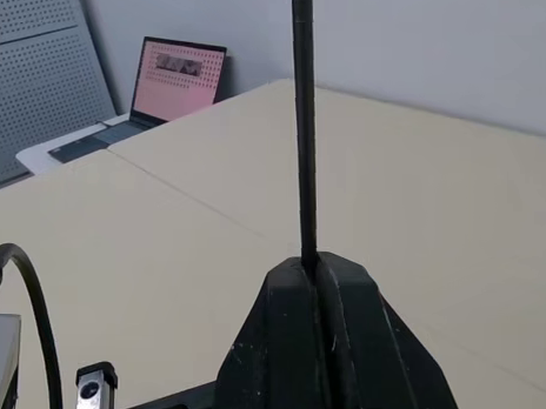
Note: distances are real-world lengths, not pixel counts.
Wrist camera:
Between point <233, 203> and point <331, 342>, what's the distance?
Around 19.3 in
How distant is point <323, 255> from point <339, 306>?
Around 0.7 in
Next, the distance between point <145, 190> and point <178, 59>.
Around 22.3 in
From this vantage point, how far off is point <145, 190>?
Around 24.1 in
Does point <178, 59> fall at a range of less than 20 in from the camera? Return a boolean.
False
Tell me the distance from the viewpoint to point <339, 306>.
Around 2.8 in
